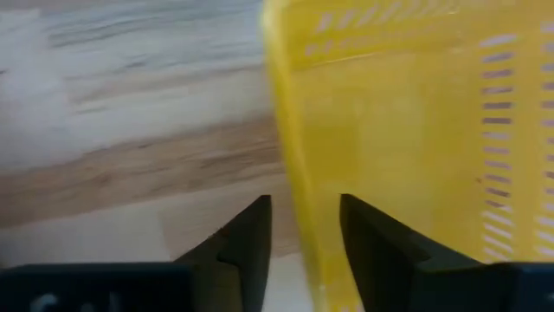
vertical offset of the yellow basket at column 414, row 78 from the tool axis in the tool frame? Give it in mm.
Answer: 46 mm up
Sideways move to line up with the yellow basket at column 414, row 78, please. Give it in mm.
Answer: 56 mm to the right
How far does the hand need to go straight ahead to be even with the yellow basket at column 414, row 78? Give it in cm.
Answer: 4.7 cm
